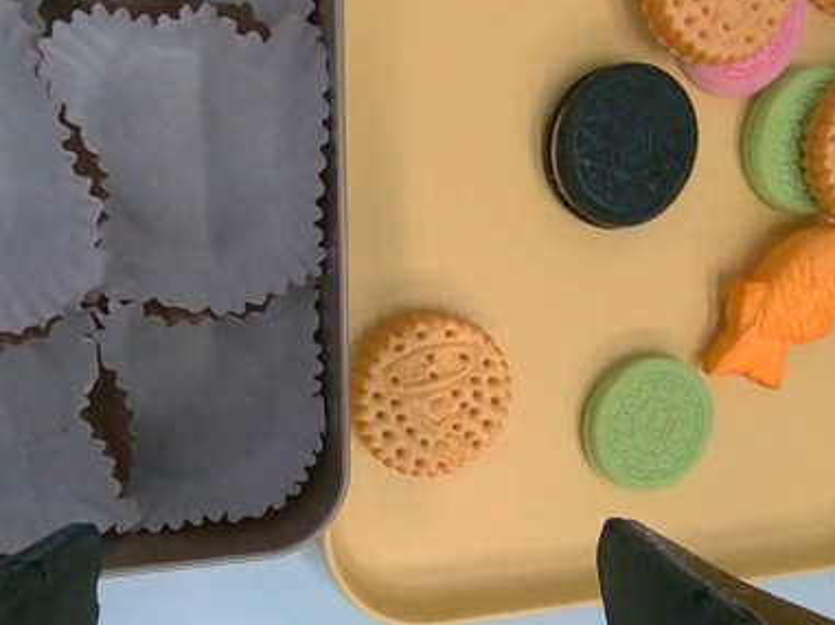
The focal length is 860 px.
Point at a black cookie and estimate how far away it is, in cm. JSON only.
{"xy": [621, 158], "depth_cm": 24.7}
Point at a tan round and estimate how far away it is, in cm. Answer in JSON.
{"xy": [430, 387], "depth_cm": 24.8}
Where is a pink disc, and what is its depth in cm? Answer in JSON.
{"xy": [741, 80], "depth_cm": 25.7}
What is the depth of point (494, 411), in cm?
25.5
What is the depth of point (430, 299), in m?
0.253
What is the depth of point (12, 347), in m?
0.203
